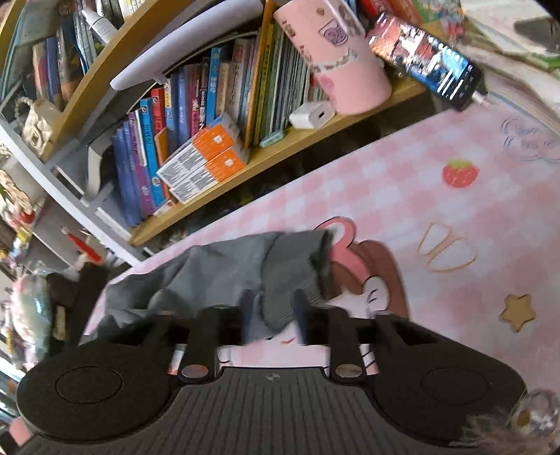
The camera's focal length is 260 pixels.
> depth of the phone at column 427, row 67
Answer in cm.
23.1
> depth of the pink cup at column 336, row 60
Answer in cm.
23.8
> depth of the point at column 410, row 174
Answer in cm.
22.8
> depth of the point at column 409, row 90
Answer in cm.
26.1
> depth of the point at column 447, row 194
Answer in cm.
18.6
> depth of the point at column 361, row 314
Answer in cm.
17.3
